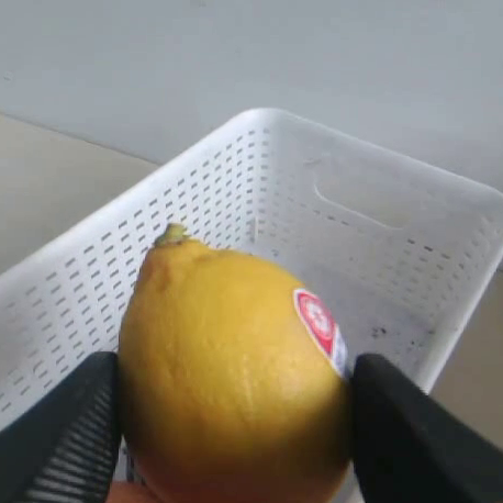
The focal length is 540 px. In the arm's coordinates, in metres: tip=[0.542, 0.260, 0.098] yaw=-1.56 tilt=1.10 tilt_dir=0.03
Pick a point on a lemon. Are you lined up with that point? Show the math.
Lemon: pixel (236, 384)
Going straight down, the gripper lands at: (240, 393)
Offset right in the image ≈ 0.000 m
Offset up in the image ≈ -0.012 m
Image right, in the arm's axes = (cos(yaw), sin(yaw)) = (cos(-1.56), sin(-1.56)) = (0.011, -1.000)
Image up, in the arm's axes = (-sin(yaw), cos(yaw)) = (1.000, 0.011)
Move = offset right · image right + offset up · image up = 0.000 · (0.011, -1.000) + (-0.012) · (1.000, 0.011) = (-0.012, 0.000) m
Goal = tip + move = (0.542, 0.260) + (-0.012, 0.000) = (0.530, 0.260) m
Distance to move = √((-0.012)² + 0.000²) = 0.012 m
Lined up (within 0.02 m)? 0.012 < 0.02, so yes
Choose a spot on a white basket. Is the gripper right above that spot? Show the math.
White basket: pixel (344, 219)
Going straight down, the gripper lands at: (240, 393)
Offset right in the image ≈ 0.059 m
Offset up in the image ≈ 0.155 m
Image right, in the arm's axes = (cos(yaw), sin(yaw)) = (cos(-1.56), sin(-1.56)) = (0.011, -1.000)
Image up, in the arm's axes = (-sin(yaw), cos(yaw)) = (1.000, 0.011)
Move = offset right · image right + offset up · image up = 0.059 · (0.011, -1.000) + 0.155 · (1.000, 0.011) = (0.156, -0.057) m
Goal = tip + move = (0.542, 0.260) + (0.156, -0.057) = (0.698, 0.203) m
Distance to move = √(0.156² + (-0.057)²) = 0.166 m
Lined up (within 0.02 m)? 0.166 ≥ 0.02, so no
